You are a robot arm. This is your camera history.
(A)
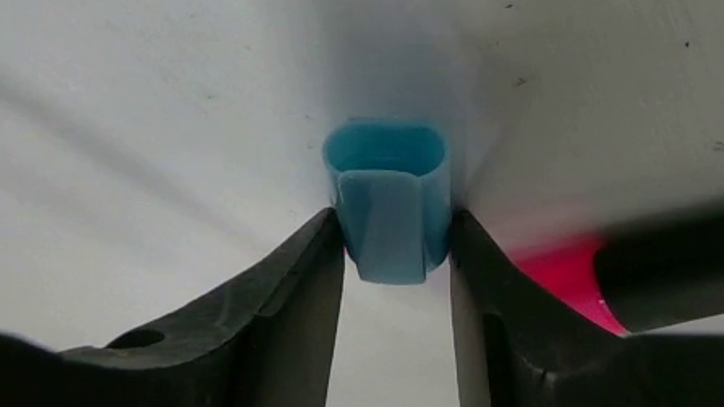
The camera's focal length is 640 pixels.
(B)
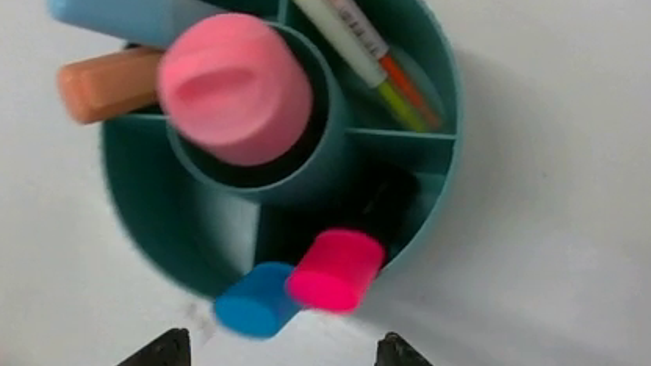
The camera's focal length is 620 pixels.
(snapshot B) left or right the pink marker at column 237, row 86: left
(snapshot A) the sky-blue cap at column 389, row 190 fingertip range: 3.3 centimetres
